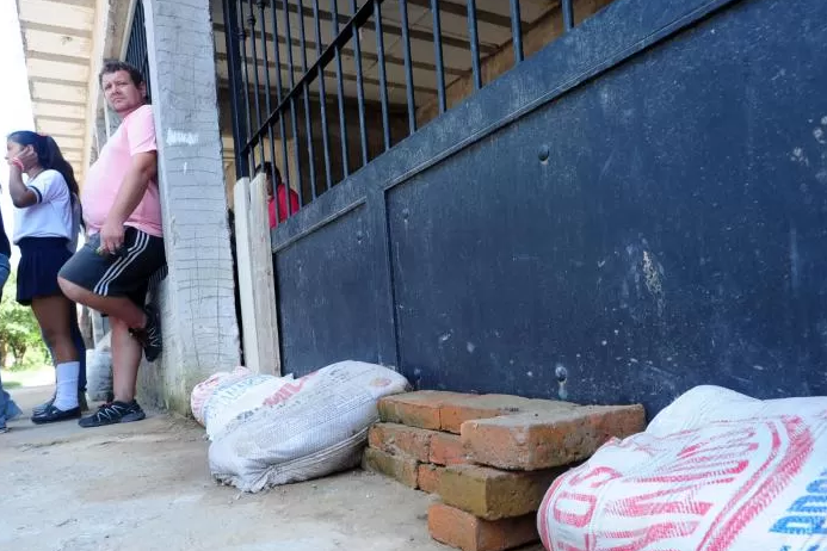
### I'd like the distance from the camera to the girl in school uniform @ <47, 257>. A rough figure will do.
Looks like 387 centimetres.

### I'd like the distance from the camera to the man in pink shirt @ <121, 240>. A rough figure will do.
Looks like 348 centimetres.

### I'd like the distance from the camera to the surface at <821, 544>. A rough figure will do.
Looks like 121 centimetres.

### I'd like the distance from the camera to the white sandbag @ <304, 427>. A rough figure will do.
Looks like 225 centimetres.

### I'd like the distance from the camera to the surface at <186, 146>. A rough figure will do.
Looks like 358 centimetres.

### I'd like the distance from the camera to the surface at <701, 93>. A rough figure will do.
Looks like 164 centimetres.

